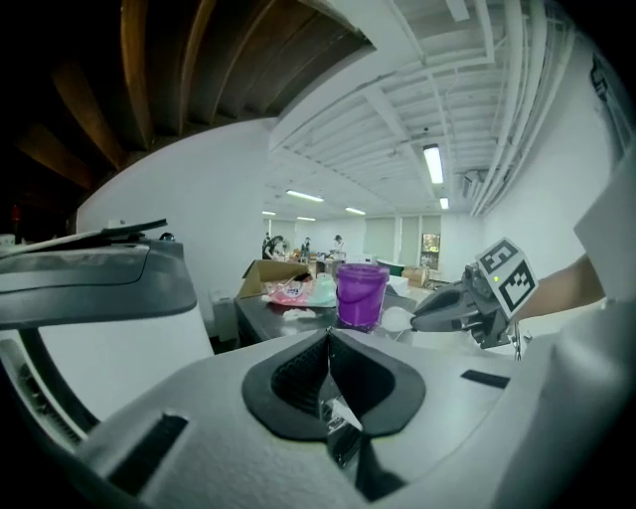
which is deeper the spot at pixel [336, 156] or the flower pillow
I can't spot any flower pillow.

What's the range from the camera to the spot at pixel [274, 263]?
1.17 m

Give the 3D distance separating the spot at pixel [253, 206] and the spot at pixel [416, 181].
3.29 m

